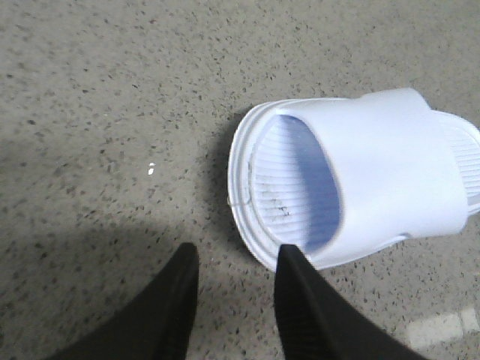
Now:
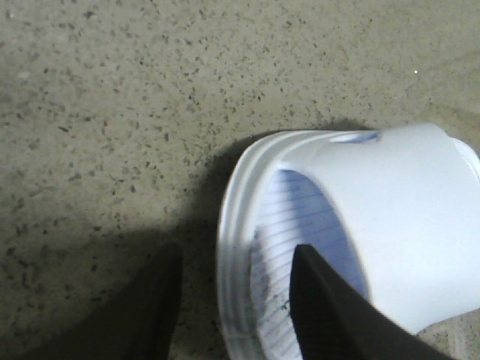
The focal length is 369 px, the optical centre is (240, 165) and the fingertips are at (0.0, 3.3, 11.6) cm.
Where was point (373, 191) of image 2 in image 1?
[351, 127]
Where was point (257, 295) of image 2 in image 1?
[257, 192]
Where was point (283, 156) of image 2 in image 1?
[281, 106]
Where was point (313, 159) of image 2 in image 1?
[304, 107]
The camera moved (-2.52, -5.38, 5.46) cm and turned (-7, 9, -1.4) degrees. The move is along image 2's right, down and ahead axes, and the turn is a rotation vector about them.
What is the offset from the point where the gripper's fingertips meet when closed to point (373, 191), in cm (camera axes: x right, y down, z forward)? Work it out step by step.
Same point in image 1: (351, 127)
Lens distortion: small
With the camera's turn undone = (351, 127) rotated by (7, -9, 1.4) degrees = (293, 85)
Disparity in y = 85 - 191 = -106 px
Pixels from centre = 85 - 165 = -80 px
Depth = (focal length * move down - pixels from centre * move ahead) / disparity = (369 * (-5.38) - (-80) * 5.46) / (-106) = (-1985.22 - (-436.8)) / (-106) = -1548.42 / (-106) = 14.6 cm
Right of the camera = (x - centre x) * depth / focal length = (373 - 240) * 14.6 / 369 = 5.3 cm
Down from the camera = (y - centre y) * depth / focal length = (191 - 165) * 14.6 / 369 = 1.0 cm
From the fingertips = (right, down, depth) - fingertips = (5.3, 1.0, 14.6) - (0.0, 3.3, 11.6) = (5.3, -2.3, 3.0) cm
Between the fingers? no
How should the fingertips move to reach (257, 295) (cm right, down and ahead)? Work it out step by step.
Same point in image 1: (257, 192)
Lens distortion: small
With the camera's turn undone = (257, 192) rotated by (7, -9, 1.4) degrees = (199, 146)
Disparity in y = 146 - 295 = -149 px
Pixels from centre = 146 - 165 = -19 px
Depth = (focal length * move down - pixels from centre * move ahead) / disparity = (369 * (-5.38) - (-19) * 5.46) / (-149) = (-1985.22 - (-103.74)) / (-149) = -1881.48 / (-149) = 12.6 cm
Right of the camera = (x - centre x) * depth / focal length = (257 - 240) * 12.6 / 369 = 0.6 cm
Down from the camera = (y - centre y) * depth / focal length = (295 - 165) * 12.6 / 369 = 4.4 cm
From the fingertips = (right, down, depth) - fingertips = (0.6, 4.4, 12.6) - (0.0, 3.3, 11.6) = (0.6, 1.1, 1.0) cm
Between the fingers? maybe
